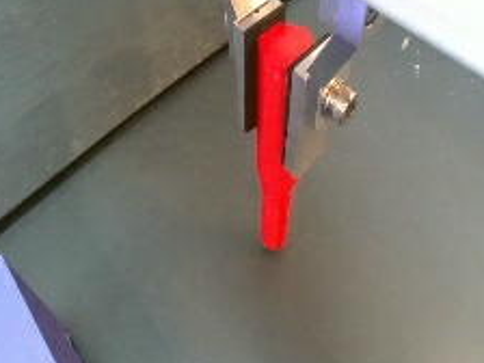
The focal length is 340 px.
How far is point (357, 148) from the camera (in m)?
0.246
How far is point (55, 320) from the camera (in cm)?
16.9
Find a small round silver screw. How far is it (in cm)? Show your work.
Pixel: (338, 100)
Opposite edges: (322, 89), (353, 116)
Size in the image = sqrt((353 - 322)**2 + (116 - 89)**2) = 41 px
Physical size ~ 1.4 cm
Distance from the camera = focal length * physical size / size in the image = 340 * 1.4 / 41 = 11.6 cm
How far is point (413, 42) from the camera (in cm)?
30.7
